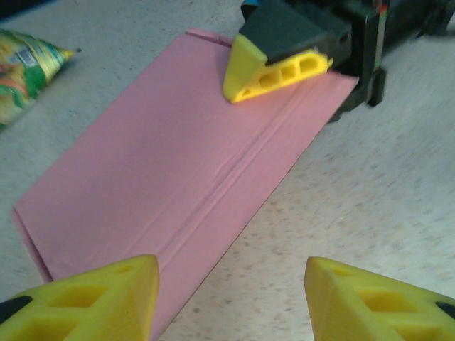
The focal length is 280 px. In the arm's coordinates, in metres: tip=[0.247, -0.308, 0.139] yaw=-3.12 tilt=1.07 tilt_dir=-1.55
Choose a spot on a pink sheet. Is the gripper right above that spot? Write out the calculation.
Pink sheet: at (166, 177)
Going straight down, the gripper lands at: (232, 318)
Gap right in the picture ≈ -0.038 m
Gap up in the picture ≈ 0.062 m
Picture right, in the arm's axes = (cos(yaw), sin(yaw)) = (cos(-3.12), sin(-3.12)) = (-1.000, -0.022)
Picture up, in the arm's axes = (-sin(yaw), cos(yaw)) = (0.022, -1.000)
Move = gap right * picture right + gap up * picture up = -0.038 * (-1.000, -0.022) + 0.062 * (0.022, -1.000) = (0.039, -0.061) m
Target = tip + move = (0.247, -0.308) + (0.039, -0.061) = (0.286, -0.369) m
Distance to move = sqrt(0.039^2 + (-0.061)^2) = 0.072 m
Lined up (within 0.02 m)? 0.072 >= 0.02, so no
